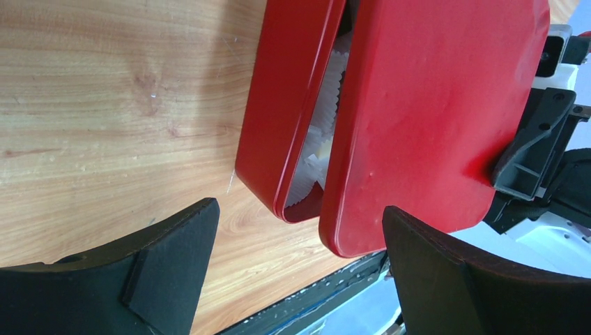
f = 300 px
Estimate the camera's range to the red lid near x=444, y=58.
17.0 centimeters.

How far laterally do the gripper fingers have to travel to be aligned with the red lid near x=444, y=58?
Right 8.1 centimeters.

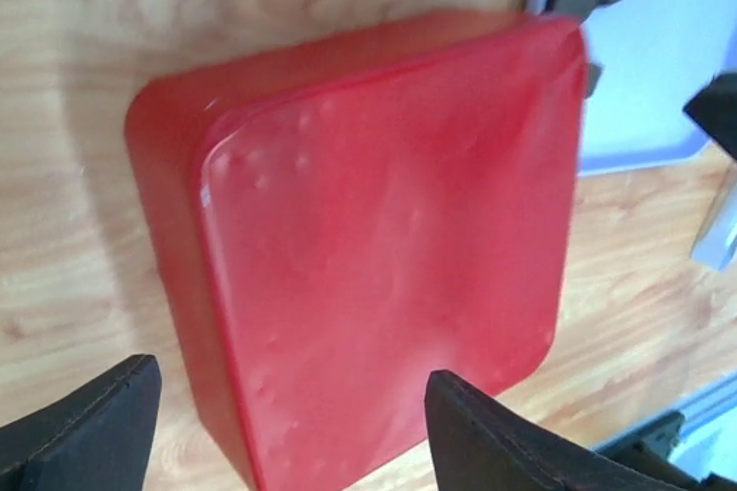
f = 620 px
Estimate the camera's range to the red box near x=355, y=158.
20.8 centimeters.

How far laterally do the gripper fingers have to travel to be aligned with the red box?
Right 2.0 centimeters.

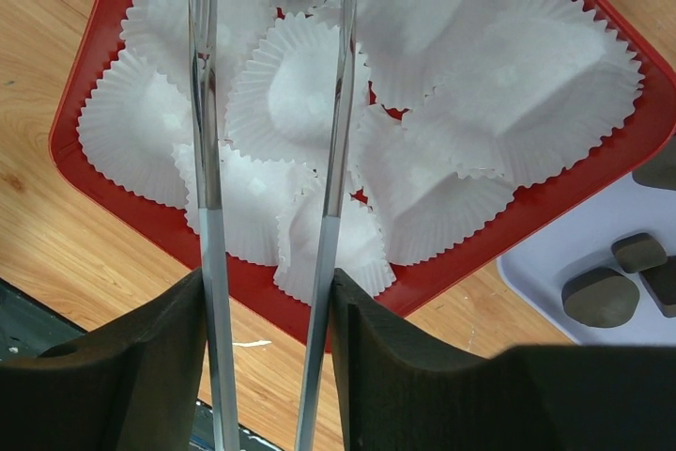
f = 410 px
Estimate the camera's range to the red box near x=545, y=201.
16.0 centimeters.

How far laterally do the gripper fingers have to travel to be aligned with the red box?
Right 11.0 centimeters.

